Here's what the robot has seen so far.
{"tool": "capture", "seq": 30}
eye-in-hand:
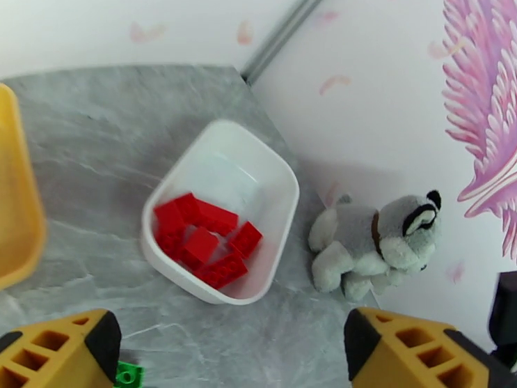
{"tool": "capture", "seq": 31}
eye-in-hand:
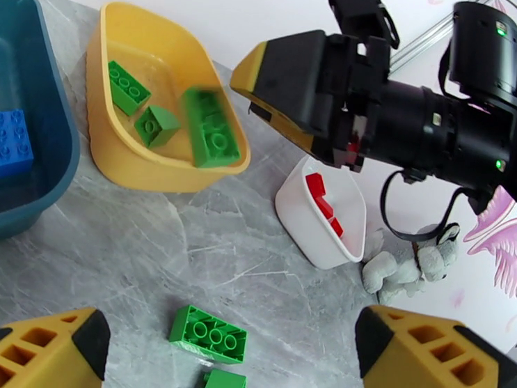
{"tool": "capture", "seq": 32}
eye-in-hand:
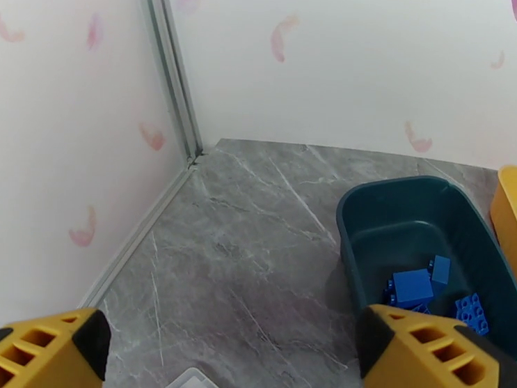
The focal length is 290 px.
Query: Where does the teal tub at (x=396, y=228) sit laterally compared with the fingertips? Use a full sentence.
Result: Relative to the jaws, the side-to-side position of the teal tub at (x=396, y=228) is 190 millimeters to the right.
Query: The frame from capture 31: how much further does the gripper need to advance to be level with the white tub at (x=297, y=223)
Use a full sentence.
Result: The remaining forward travel before the fingers are even with the white tub at (x=297, y=223) is 257 millimeters.
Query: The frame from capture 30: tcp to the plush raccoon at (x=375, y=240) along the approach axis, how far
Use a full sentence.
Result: Ignoring sideways offset, the plush raccoon at (x=375, y=240) is ahead of the fingertips along the tool axis by 241 millimeters.
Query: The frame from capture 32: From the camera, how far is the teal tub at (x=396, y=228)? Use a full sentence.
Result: Relative to the camera, the teal tub at (x=396, y=228) sits at a depth of 302 millimeters.
